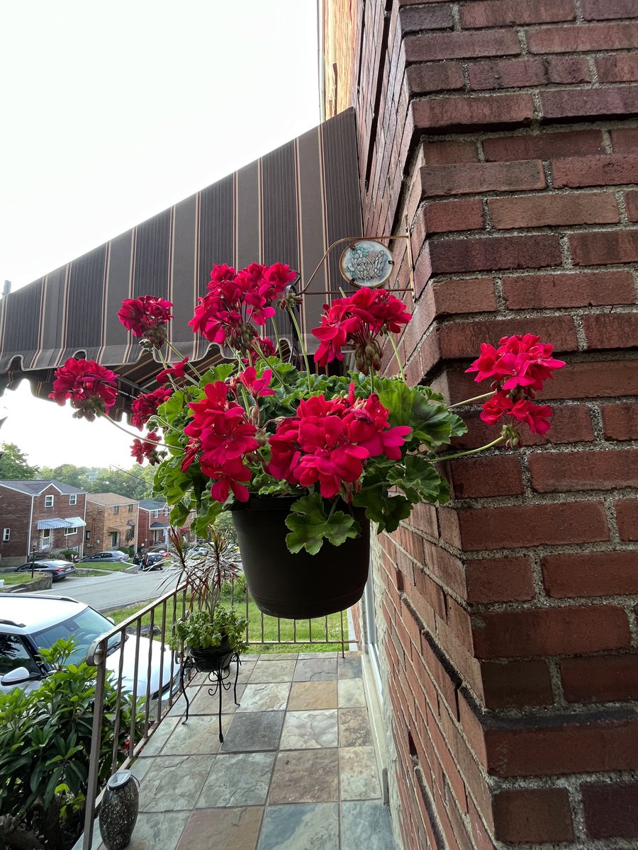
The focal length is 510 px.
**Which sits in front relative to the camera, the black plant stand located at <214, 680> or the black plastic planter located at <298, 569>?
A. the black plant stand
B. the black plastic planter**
B

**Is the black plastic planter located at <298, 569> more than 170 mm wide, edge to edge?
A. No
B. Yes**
B

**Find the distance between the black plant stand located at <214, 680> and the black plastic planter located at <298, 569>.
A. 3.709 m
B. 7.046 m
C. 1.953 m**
C

